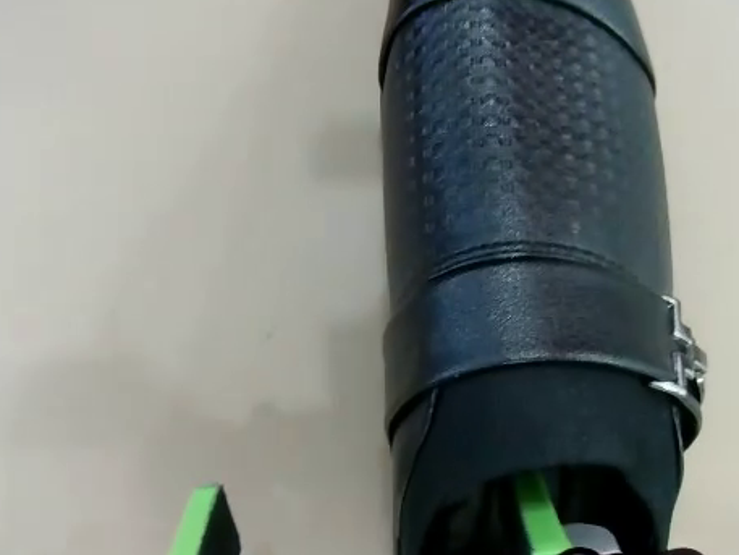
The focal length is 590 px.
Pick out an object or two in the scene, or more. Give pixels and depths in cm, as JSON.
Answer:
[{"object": "counter", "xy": [75, 251], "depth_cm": 19.3}, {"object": "shoe", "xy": [529, 251], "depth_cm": 12.0}]

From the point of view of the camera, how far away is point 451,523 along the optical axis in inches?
4.40

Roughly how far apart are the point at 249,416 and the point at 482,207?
11.9 centimetres

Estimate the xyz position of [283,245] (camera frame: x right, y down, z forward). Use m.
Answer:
(-0.028, -0.011, 0.191)

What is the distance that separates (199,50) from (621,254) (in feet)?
0.476

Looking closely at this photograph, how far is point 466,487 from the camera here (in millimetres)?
107

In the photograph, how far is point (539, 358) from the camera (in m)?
0.111

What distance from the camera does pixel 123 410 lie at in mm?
201

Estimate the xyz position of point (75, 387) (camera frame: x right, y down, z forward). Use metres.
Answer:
(-0.111, 0.040, 0.200)

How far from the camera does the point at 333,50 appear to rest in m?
0.182

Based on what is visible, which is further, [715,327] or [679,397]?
[715,327]

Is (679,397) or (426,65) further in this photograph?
(426,65)

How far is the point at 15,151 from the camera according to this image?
0.188 m

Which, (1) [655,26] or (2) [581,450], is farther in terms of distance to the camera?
(1) [655,26]

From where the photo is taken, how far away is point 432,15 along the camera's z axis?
137 mm

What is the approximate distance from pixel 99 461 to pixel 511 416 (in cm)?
16.9

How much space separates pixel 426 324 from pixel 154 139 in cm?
12.0

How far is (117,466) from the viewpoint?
0.670 ft
